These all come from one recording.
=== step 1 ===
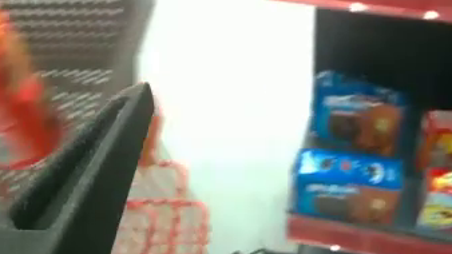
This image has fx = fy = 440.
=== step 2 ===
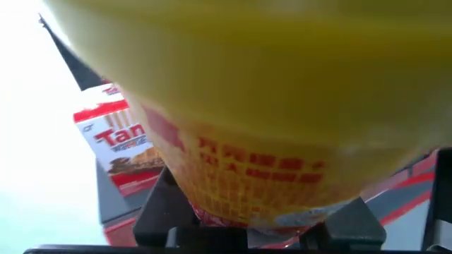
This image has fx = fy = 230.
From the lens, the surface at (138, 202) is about 28.2 cm away.
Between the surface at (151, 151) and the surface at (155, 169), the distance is 3.2 cm.
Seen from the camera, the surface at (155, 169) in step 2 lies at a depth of 27.8 cm.
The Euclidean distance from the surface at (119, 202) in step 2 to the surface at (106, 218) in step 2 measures 2.2 cm.
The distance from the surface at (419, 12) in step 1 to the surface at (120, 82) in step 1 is 21.3 cm.
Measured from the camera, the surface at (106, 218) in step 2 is 26.8 cm away.
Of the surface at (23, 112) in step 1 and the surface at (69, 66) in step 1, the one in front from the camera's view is the surface at (23, 112) in step 1.
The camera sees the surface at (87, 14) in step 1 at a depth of 40.3 cm.
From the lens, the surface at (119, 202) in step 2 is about 28.1 cm away.
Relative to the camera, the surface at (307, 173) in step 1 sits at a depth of 55.2 cm.
